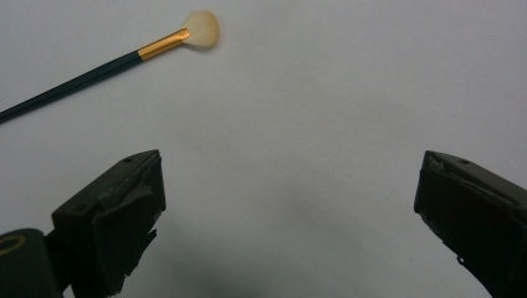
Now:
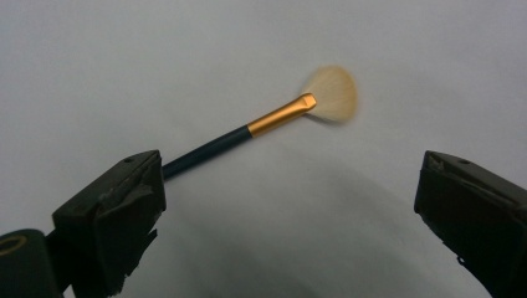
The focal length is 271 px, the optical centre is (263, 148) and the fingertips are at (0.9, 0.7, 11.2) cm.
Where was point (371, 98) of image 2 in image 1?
[230, 33]
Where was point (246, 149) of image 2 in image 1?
[138, 71]
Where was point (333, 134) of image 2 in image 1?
[203, 59]
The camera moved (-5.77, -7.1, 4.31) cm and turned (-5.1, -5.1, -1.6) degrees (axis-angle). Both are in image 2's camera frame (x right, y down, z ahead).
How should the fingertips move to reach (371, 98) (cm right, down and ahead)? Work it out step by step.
Same point in image 1: (230, 33)
Lens distortion: small
Corrected for the turn = (230, 33) rotated by (5.1, 5.1, 1.6) degrees = (257, 4)
Shift in x = 257 - 371 = -114 px
Pixels from centre = 257 - 263 = -6 px
Depth = (focal length * move right - pixels from centre * move ahead) / shift = (271 * (-5.77) - (-6) * 4.31) / (-114) = (-1563.67 - (-25.86)) / (-114) = -1537.81 / (-114) = 13.5 cm
Right of the camera = (x - centre x) * depth / focal length = (371 - 263) * 13.5 / 271 = 5.4 cm
Down from the camera = (y - centre y) * depth / focal length = (98 - 148) * 13.5 / 271 = -2.5 cm
From the fingertips = (right, down, depth) - fingertips = (5.4, -2.5, 13.5) - (0.9, 0.7, 11.2) = (4.5, -3.2, 2.3) cm
Between the fingers? no
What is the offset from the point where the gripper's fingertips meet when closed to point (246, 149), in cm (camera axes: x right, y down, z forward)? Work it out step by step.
Same point in image 1: (138, 71)
Lens distortion: small
Corrected for the turn = (138, 71) rotated by (5.1, 5.1, 1.6) degrees = (165, 44)
Shift in y = 44 - 149 = -105 px
Pixels from centre = 44 - 148 = -104 px
Depth = (focal length * move down - pixels from centre * move ahead) / shift = (271 * (-7.1) - (-104) * 4.31) / (-105) = (-1924.1 - (-448.24)) / (-105) = -1475.86 / (-105) = 14.1 cm
Right of the camera = (x - centre x) * depth / focal length = (246 - 263) * 14.1 / 271 = -0.9 cm
Down from the camera = (y - centre y) * depth / focal length = (149 - 148) * 14.1 / 271 = 0.1 cm
From the fingertips = (right, down, depth) - fingertips = (-0.9, 0.1, 14.1) - (0.9, 0.7, 11.2) = (-1.8, -0.6, 2.9) cm
Between the fingers? no
